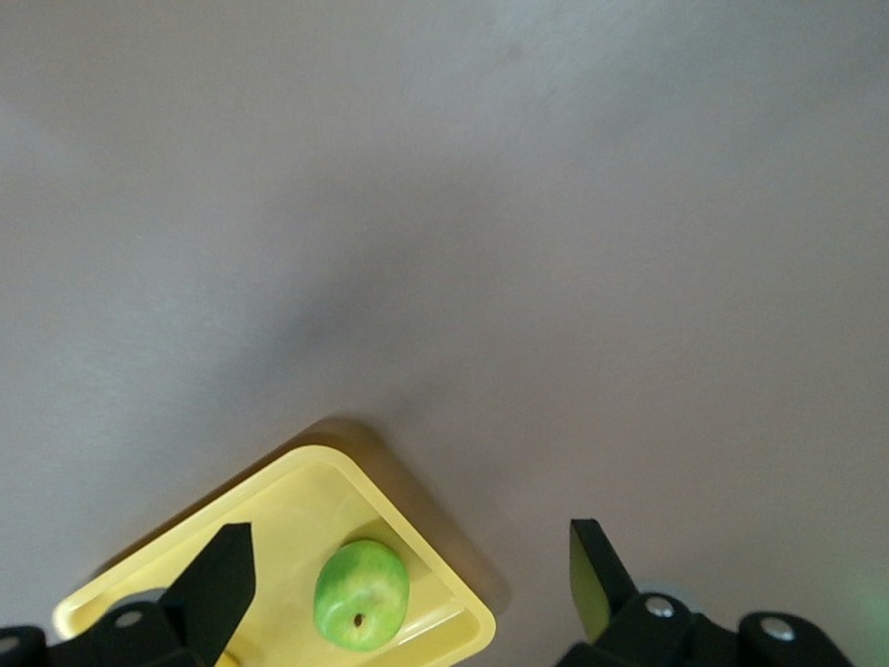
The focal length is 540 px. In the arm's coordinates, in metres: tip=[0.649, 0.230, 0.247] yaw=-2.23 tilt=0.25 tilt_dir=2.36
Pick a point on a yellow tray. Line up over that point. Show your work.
Yellow tray: at (310, 503)
Spot straight below the gripper: (439, 293)
Offset right in the picture ≈ -0.116 m
Offset up in the picture ≈ -0.191 m
Picture right, in the arm's axes = (cos(yaw), sin(yaw)) = (cos(-2.23), sin(-2.23)) = (-0.612, -0.790)
Picture up, in the arm's axes = (-sin(yaw), cos(yaw)) = (0.790, -0.612)
Move = offset right × picture right + offset up × picture up = -0.116 × (-0.612, -0.790) + (-0.191) × (0.790, -0.612) = (-0.080, 0.209) m
Target = tip + move = (0.649, 0.230) + (-0.080, 0.209) = (0.569, 0.439) m
Length of the move = √((-0.080)² + 0.209²) = 0.224 m
Lined up before moving (within 0.02 m)? 0.224 ≥ 0.02, so no
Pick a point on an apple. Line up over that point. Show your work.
Apple: at (363, 587)
Spot straight below the gripper: (439, 293)
Offset right in the picture ≈ -0.064 m
Offset up in the picture ≈ -0.232 m
Picture right, in the arm's axes = (cos(yaw), sin(yaw)) = (cos(-2.23), sin(-2.23)) = (-0.612, -0.790)
Picture up, in the arm's axes = (-sin(yaw), cos(yaw)) = (0.790, -0.612)
Move = offset right × picture right + offset up × picture up = -0.064 × (-0.612, -0.790) + (-0.232) × (0.790, -0.612) = (-0.144, 0.193) m
Target = tip + move = (0.649, 0.230) + (-0.144, 0.193) = (0.505, 0.423) m
Length of the move = √((-0.144)² + 0.193²) = 0.241 m
Lined up before moving (within 0.02 m)? 0.241 ≥ 0.02, so no
